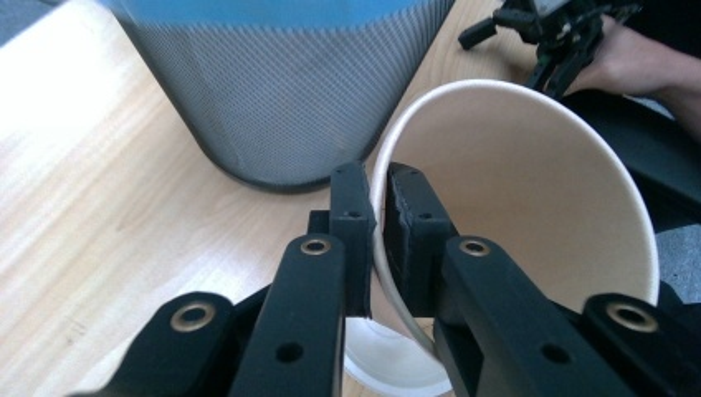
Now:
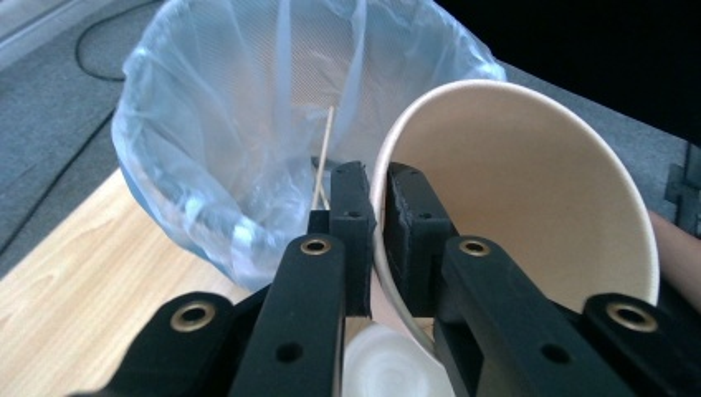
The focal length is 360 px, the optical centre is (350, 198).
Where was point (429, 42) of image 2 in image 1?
out of view
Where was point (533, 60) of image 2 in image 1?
out of view
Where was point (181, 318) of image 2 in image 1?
on the gripper
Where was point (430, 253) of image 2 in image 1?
on the gripper
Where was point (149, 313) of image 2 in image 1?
[64, 208]
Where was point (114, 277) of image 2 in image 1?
[15, 162]
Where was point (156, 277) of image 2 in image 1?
[75, 163]
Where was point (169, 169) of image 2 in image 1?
out of view
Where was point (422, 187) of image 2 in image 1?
on the gripper
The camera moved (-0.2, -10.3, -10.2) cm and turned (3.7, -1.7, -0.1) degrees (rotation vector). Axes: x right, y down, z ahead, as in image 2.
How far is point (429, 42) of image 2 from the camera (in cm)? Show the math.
In image 1: out of view, so can't triangulate
Depth ≈ 28.1 cm
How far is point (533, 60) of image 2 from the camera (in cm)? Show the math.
In image 1: out of view, so can't triangulate
Depth ≈ 133.5 cm
